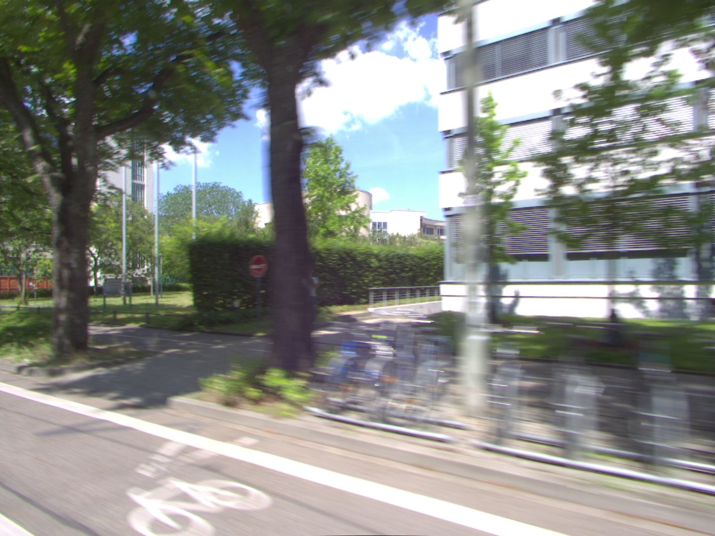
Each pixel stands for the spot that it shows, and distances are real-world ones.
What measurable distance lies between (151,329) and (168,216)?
151 feet

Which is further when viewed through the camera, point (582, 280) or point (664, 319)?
point (582, 280)

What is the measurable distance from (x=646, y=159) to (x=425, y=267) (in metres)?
19.6

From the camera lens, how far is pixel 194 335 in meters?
12.6

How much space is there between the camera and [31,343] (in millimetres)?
10080

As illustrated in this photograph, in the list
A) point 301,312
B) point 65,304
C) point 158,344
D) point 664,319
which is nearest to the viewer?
point 301,312

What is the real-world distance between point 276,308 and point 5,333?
818 centimetres

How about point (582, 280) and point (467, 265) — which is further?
point (582, 280)

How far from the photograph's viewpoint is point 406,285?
2538 centimetres

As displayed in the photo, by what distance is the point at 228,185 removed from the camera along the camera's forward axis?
60273 mm

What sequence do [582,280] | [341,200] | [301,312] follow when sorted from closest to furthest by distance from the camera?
[301,312], [582,280], [341,200]

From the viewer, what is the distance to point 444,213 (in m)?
17.6

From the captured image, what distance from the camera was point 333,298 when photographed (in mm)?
19891

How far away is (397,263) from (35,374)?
60.4 feet

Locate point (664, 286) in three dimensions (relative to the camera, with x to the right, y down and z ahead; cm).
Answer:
(962, 58, 1343)

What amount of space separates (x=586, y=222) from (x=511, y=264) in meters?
4.40

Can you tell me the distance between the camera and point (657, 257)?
1363 cm

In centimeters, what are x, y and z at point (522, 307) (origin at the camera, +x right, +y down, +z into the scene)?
(606, 138, 1587)

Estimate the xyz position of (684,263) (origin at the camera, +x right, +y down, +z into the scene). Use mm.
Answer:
(10111, -141, 13248)

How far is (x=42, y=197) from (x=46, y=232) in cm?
157

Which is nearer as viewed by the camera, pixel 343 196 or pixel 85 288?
pixel 85 288

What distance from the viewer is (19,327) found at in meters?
10.5

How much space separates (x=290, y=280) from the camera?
5.73 meters
